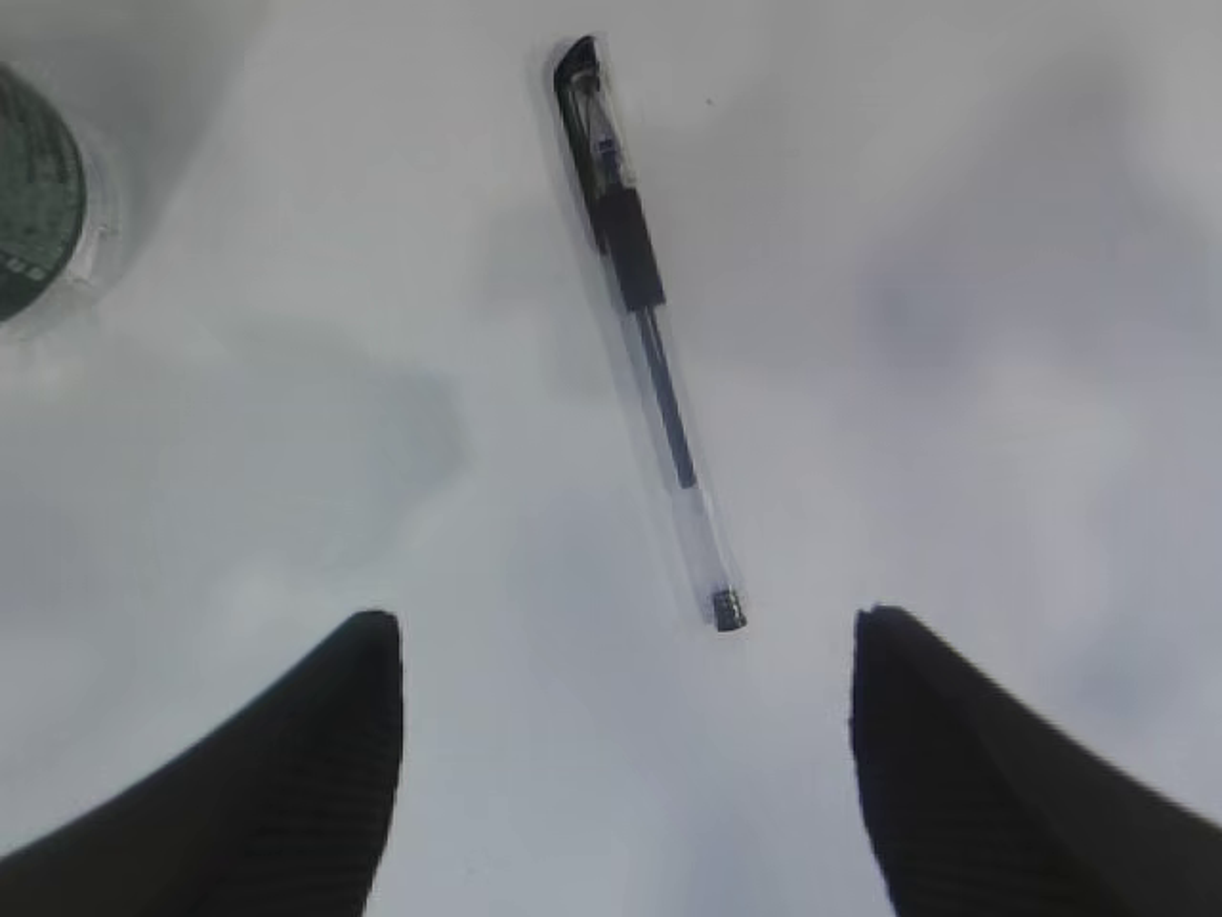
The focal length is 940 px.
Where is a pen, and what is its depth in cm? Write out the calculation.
Location: (583, 94)
Endpoints: (569, 48), (732, 631)
Size in the image = sqrt((732 - 569)**2 + (631 - 48)**2) = 605 px
Actual size ~ 15.0 cm
Depth = focal length * actual size / size in the image = 940 * 15.0 / 605 = 23.3 cm
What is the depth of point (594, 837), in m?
0.233
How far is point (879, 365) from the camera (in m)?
0.248
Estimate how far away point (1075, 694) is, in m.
0.252
